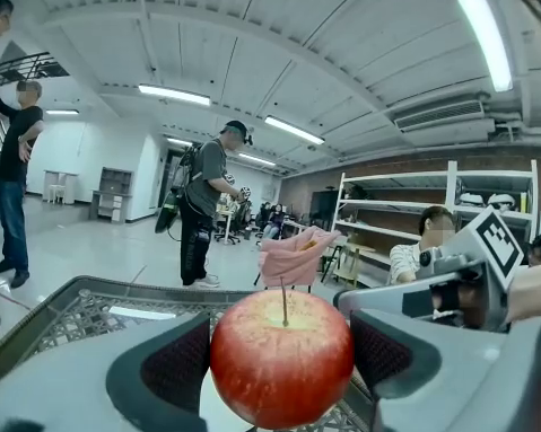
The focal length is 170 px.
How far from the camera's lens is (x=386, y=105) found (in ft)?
6.878

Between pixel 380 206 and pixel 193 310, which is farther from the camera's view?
pixel 380 206

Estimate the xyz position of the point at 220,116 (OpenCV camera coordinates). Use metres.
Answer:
(-1.209, -2.402, 3.791)

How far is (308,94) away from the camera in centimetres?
247.3

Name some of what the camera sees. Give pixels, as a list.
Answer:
- apple [282, 359]

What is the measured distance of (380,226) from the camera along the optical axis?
2957mm

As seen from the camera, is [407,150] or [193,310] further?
[407,150]

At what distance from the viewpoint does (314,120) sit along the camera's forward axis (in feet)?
10.464

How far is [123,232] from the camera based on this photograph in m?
3.013

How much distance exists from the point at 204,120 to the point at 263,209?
308.3cm

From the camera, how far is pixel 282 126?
3000 millimetres

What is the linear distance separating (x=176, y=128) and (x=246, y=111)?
9.130 ft

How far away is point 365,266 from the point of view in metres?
3.036

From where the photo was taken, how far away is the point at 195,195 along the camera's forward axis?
57.67 inches

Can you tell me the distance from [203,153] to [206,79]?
2.140 metres

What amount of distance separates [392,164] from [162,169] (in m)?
7.133

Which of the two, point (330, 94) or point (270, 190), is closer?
point (330, 94)

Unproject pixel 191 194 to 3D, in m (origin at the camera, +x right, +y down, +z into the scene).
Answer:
(-0.702, -0.196, 1.456)
